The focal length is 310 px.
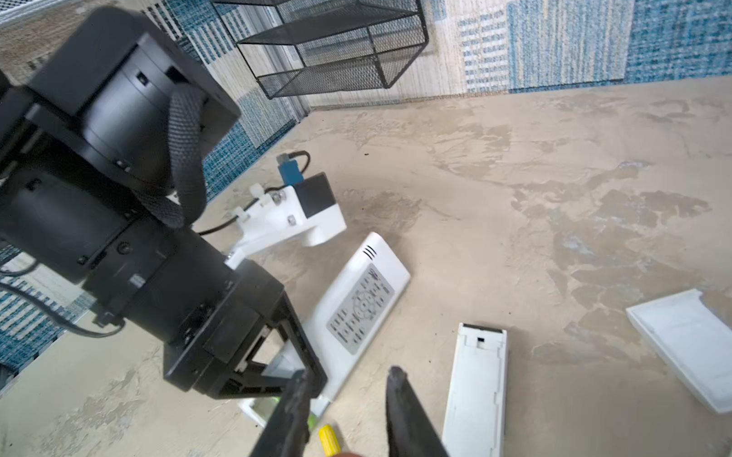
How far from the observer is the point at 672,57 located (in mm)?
354

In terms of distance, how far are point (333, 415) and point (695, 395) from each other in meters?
0.208

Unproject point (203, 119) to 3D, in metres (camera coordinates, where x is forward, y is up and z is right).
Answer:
(0.135, 0.047, -0.076)

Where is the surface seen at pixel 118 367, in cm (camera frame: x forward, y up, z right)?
(34.8, -15.1, -28.9)

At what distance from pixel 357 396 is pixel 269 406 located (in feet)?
0.207

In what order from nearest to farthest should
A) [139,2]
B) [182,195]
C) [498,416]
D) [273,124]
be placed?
[182,195], [498,416], [139,2], [273,124]

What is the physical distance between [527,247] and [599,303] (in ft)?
0.203

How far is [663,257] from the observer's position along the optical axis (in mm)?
225

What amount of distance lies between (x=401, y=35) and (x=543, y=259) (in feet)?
1.281

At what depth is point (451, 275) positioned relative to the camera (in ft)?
0.900

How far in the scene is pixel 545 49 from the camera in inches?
16.34

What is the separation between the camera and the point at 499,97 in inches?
17.58

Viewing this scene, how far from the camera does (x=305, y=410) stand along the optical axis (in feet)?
0.269

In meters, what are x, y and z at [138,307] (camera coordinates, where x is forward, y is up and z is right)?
(0.151, -0.037, -0.116)

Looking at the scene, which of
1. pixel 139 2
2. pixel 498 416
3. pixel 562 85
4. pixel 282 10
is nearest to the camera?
pixel 498 416

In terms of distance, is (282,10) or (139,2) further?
(282,10)

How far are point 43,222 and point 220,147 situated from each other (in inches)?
23.21

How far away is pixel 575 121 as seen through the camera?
353mm

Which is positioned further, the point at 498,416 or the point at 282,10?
the point at 282,10

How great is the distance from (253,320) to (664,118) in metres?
0.404

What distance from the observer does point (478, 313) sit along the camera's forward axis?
243 mm

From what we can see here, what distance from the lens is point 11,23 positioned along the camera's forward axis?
1.282 ft
